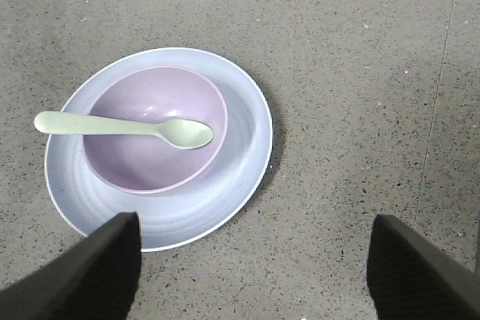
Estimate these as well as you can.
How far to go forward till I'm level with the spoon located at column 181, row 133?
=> Approx. 28.1 centimetres
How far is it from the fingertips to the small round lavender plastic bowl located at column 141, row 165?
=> Approx. 30.4 centimetres
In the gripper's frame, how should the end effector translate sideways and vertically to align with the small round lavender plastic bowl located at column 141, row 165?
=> 11.2 centimetres left; 9.7 centimetres down
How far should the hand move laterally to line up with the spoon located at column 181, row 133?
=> 7.3 centimetres left
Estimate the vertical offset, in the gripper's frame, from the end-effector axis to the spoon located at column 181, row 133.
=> 6.9 centimetres down
